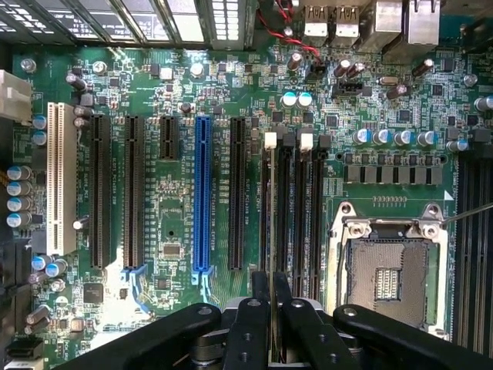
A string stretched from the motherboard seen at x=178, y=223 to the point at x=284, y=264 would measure 69 mm.
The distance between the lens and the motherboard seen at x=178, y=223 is 185 mm.
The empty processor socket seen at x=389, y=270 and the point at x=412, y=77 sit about 121 mm from each other.
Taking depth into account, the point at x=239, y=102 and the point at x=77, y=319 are 166 mm apart.
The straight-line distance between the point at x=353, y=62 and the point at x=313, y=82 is 28 mm.
